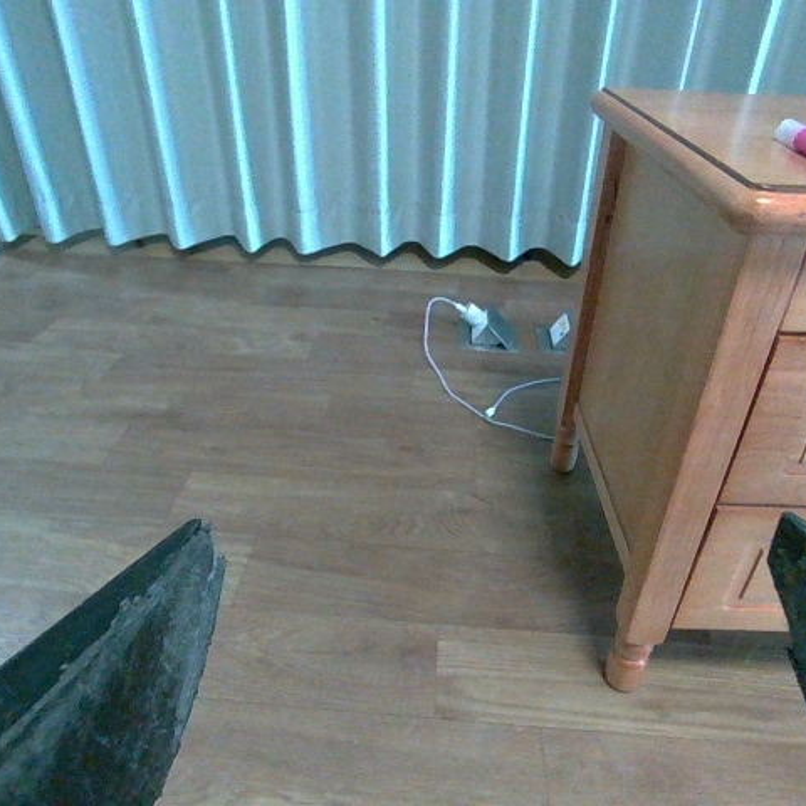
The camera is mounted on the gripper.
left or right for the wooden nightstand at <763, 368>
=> right
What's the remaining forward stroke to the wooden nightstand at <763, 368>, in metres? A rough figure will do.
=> 0.33m
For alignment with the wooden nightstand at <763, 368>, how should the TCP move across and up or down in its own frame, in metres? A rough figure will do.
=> 0.23m to the right, 0.14m down
